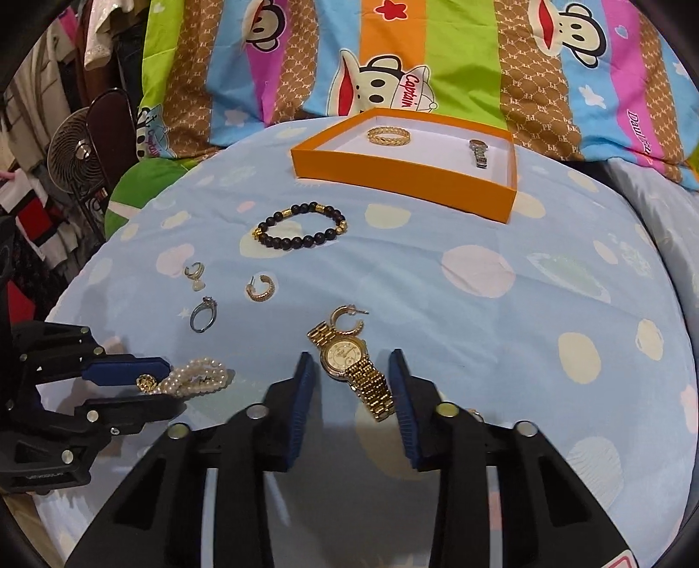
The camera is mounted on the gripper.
Given the spot at pixel [469, 369] and the spot at pixel [575, 222], the farther one from the lens is the spot at pixel [575, 222].
Along the camera's viewing axis, the spot at pixel [487, 338] is 5 inches out.
From the lens, the spot at pixel [247, 100] is about 20 inches away.
The real-world distance between the spot at pixel [289, 373] and the spot at pixel [469, 369] is approximately 3 inches.
From the viewpoint of this photo, the spot at pixel [512, 247] is 7 inches away.
As far as I can tell, the spot at pixel [289, 373] is 5 inches from the camera.
